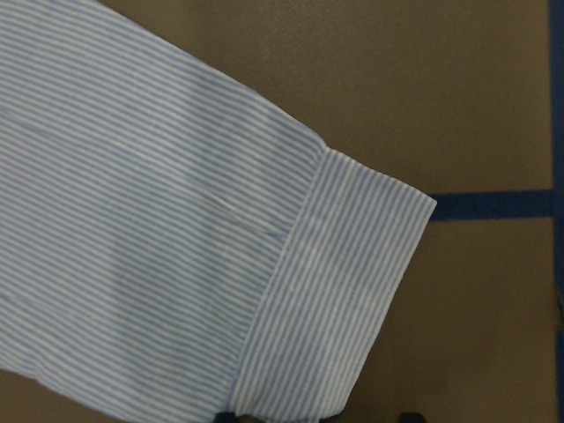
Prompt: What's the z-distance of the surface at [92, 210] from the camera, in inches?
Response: 6.0 inches.

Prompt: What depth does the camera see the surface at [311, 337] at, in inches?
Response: 5.6 inches.

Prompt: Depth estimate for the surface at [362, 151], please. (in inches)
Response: 5.8 inches.

